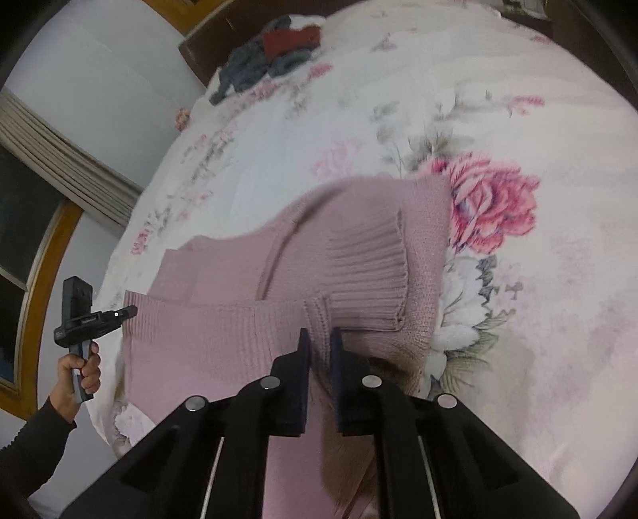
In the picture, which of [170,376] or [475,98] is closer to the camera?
[475,98]

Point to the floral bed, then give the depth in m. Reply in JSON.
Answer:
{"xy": [518, 319], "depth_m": 0.114}

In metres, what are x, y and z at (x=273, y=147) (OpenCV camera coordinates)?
(-0.087, -0.233, 0.412)

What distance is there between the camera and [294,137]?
382 millimetres

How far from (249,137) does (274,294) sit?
463 mm

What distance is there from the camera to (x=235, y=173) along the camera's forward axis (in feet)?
1.511

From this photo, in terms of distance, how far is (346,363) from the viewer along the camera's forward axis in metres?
0.093

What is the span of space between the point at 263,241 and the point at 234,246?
0.187ft

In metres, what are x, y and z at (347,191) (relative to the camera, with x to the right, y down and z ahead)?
(0.027, -0.080, 0.234)

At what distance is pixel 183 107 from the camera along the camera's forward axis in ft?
4.949

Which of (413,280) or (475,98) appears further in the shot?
(475,98)

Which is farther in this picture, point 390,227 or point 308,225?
point 308,225

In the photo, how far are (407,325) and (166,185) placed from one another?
3.055 feet

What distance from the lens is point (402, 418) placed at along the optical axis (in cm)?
6.0

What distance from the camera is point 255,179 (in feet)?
1.289

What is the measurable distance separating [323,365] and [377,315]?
51 mm

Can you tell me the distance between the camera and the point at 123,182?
1.128 m

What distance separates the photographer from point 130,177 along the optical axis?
1.250 meters
